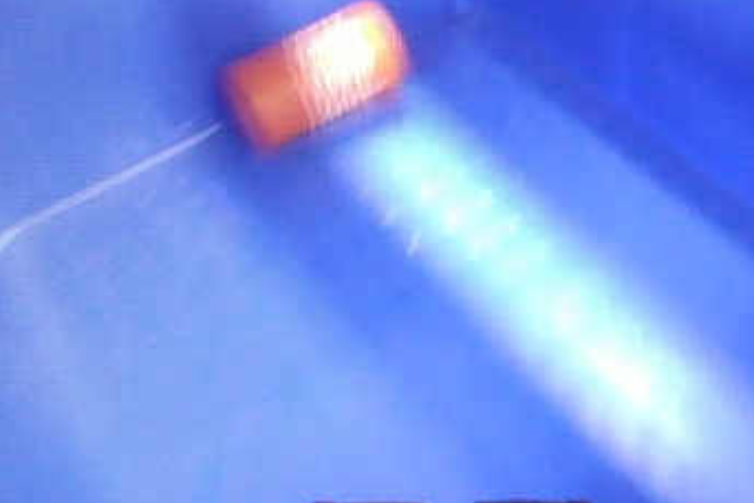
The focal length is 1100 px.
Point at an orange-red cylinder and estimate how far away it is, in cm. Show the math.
Location: (311, 69)
Opposite edges: (234, 117), (400, 34)
Size in the image = √((400 - 234)² + (117 - 34)²) = 186 px
Actual size ≈ 9.4 cm
Depth = focal length × actual size / size in the image = 1100 × 9.4 / 186 = 55.6 cm
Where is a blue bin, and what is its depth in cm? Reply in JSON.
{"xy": [675, 118], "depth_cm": 49.1}
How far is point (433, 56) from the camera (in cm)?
56.3
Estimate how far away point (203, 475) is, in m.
0.436
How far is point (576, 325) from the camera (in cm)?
45.4
